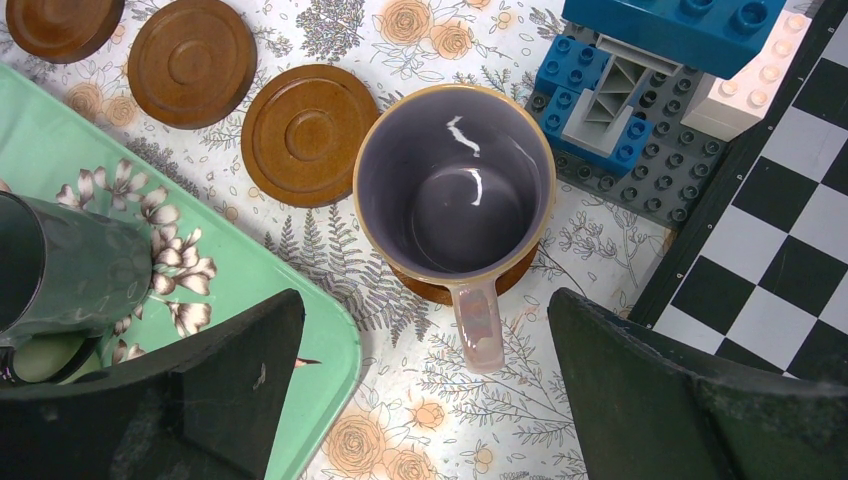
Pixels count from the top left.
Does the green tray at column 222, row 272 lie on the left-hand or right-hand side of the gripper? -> Left.
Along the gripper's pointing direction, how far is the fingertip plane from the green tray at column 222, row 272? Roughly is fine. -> 111 mm.
